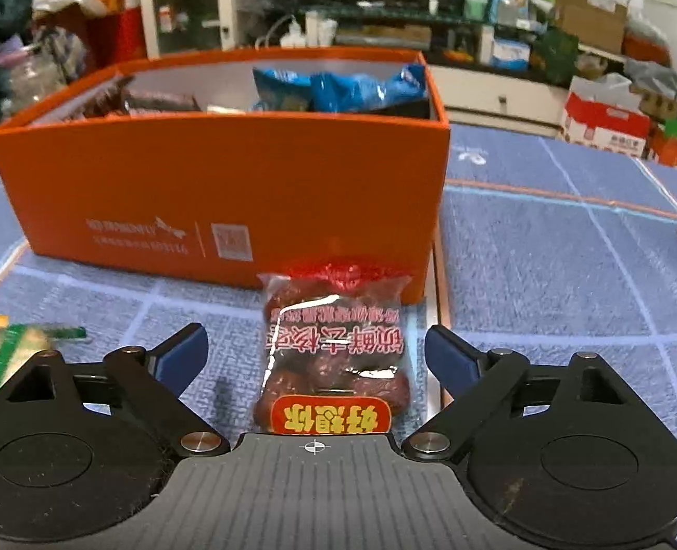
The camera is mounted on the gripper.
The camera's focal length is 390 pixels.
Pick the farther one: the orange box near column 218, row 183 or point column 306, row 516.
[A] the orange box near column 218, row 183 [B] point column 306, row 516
A
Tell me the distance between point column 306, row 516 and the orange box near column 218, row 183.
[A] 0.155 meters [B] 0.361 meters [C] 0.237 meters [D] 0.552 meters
A
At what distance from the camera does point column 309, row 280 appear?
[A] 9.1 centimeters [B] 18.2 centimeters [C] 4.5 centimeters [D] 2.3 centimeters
B
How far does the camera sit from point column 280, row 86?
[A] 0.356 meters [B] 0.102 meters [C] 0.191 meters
C
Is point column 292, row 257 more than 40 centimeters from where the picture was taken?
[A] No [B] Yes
A
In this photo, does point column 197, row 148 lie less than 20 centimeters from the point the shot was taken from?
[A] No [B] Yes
B
